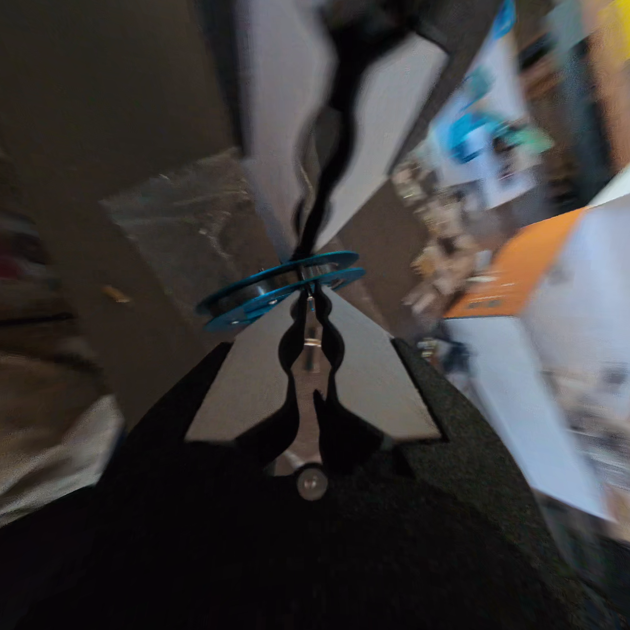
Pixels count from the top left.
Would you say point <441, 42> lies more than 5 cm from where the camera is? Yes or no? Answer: yes
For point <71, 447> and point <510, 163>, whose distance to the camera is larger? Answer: Of point <71, 447> and point <510, 163>, the one sitting further away is point <510, 163>.
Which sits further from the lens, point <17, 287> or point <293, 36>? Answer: Comparing point <293, 36> with point <17, 287>, the object at greater depth is point <17, 287>.
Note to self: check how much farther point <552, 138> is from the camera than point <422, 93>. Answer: The range offset of point <552, 138> beyond point <422, 93> is 212.3 cm.
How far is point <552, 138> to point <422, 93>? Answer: The actual distance between point <552, 138> and point <422, 93> is close to 320.8 cm.
